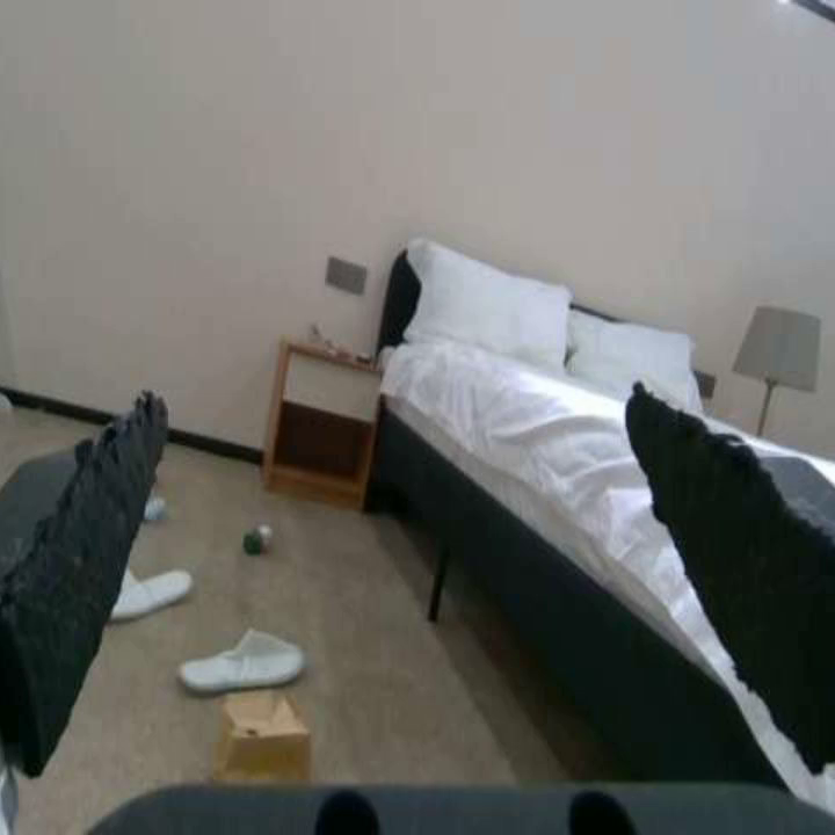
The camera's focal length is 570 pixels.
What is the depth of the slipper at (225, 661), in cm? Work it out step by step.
True span ≈ 24.6 cm
Opposite edges: (180, 666), (301, 654)
Span in pixels = sqrt((301 - 180)^2 + (666 - 654)^2) = 122 px
Distance from the camera = focal length * true span / span in pixels = 570 * 24.6 / 122 = 114.9 cm
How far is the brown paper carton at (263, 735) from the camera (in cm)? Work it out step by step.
True span ≈ 13.5 cm
Opposite edges: (222, 735), (310, 735)
Span in pixels = 310 - 222 = 88 px
Distance from the camera = focal length * true span / span in pixels = 570 * 13.5 / 88 = 87.4 cm
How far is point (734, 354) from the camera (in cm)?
292.6
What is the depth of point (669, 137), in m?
2.625
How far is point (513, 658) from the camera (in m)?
1.484
